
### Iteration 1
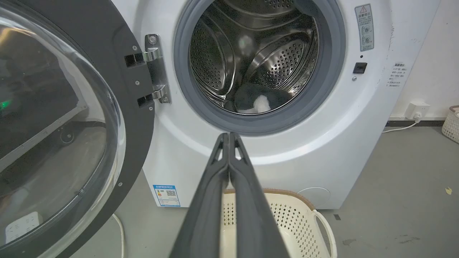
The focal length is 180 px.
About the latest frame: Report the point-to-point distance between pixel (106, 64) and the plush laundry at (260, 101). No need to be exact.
Approx. 0.45 m.

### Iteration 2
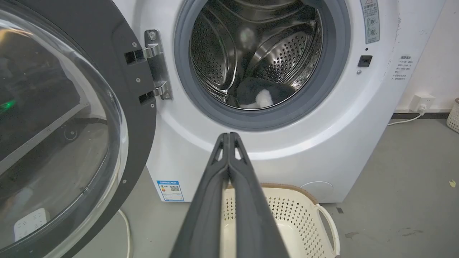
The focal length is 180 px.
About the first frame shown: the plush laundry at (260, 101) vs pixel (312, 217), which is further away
The plush laundry at (260, 101).
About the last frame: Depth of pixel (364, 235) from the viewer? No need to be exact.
Approx. 0.50 m.
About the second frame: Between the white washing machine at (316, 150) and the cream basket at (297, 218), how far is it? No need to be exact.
Approx. 0.22 m.
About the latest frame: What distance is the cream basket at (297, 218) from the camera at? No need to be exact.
Approx. 0.51 m.
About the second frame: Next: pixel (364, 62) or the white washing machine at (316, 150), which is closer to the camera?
Pixel (364, 62).
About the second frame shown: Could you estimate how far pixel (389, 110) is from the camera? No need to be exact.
Approx. 0.37 m.
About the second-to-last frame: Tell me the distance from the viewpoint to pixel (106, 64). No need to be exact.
Approx. 0.26 m.
